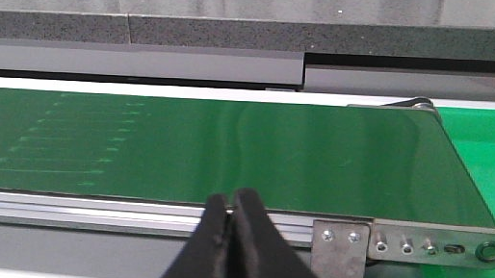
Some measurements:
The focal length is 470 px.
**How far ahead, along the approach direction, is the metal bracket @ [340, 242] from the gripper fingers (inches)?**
5.8

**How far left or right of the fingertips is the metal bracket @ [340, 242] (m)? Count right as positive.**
+0.066

